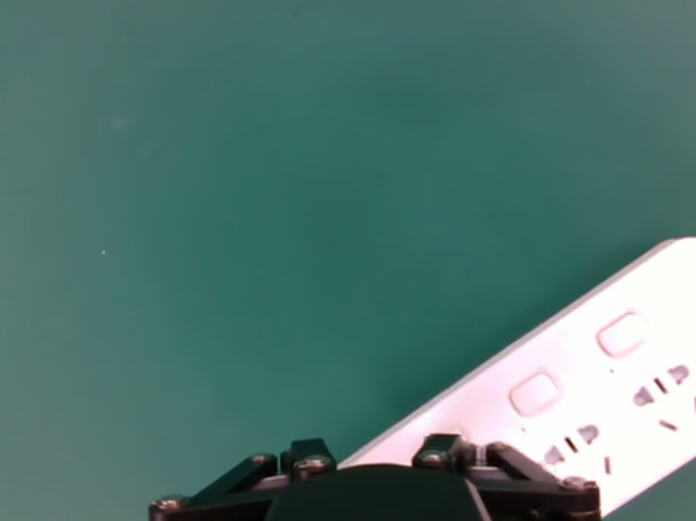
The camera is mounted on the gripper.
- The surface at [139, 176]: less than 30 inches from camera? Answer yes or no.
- yes
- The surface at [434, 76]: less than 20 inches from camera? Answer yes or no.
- yes
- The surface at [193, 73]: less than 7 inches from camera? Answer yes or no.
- no
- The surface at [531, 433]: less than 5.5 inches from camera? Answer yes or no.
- no
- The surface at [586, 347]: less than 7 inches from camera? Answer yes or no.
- no
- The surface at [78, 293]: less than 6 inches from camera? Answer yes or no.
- no
